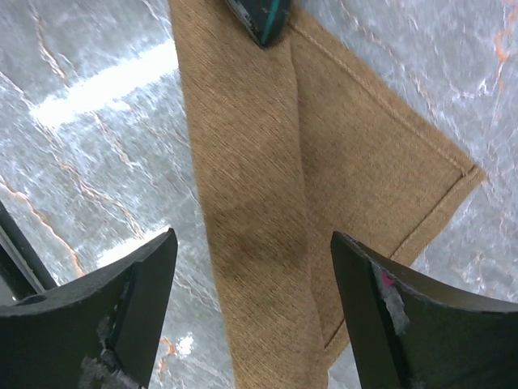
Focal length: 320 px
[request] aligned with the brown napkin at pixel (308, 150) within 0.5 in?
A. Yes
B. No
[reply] B
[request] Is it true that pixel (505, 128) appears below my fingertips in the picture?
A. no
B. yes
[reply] A
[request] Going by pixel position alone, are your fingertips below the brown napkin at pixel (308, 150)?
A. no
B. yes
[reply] B
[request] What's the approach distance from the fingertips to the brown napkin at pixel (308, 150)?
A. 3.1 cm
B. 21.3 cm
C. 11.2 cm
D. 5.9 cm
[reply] D
